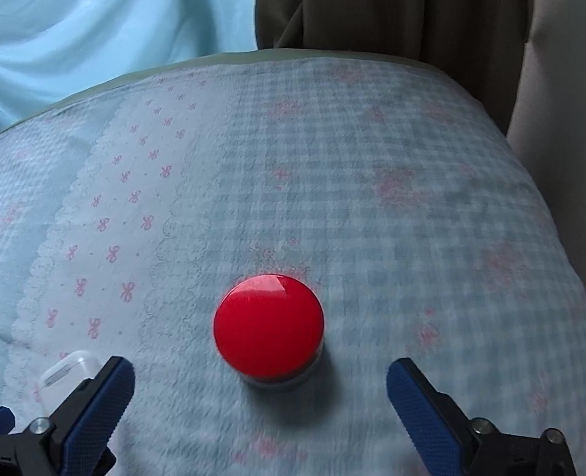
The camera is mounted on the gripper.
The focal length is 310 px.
Estimate depth: point (209, 380). No need to be exact.
6 inches.

By what amount is point (64, 105) deeper than the round red lid seen at (269, 325)? No need to be exact.
11 inches.

Is point (467, 167) more in the foreground than point (162, 395)?
No.

which one is more distant point (224, 189) or the earbud case seen at (67, 372)
Point (224, 189).

Next, the distance between the earbud case seen at (67, 372) and the round red lid seen at (269, 325). No need to be exact.
6 inches.

Which is the more faraway one, point (362, 310) or point (164, 240)?
Point (164, 240).

